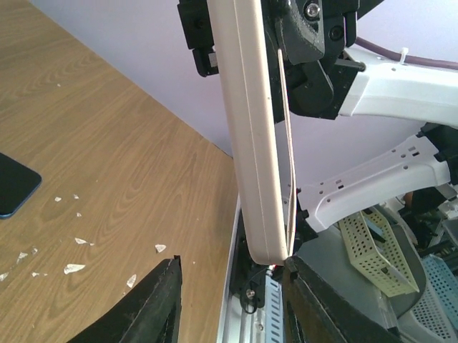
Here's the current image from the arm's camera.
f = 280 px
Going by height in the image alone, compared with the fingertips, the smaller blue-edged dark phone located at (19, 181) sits higher.
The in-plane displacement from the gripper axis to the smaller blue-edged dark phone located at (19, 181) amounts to 9.6 inches left and 3.0 inches down.
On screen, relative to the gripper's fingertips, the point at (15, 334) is lower.
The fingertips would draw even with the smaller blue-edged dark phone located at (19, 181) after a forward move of 8.5 inches.
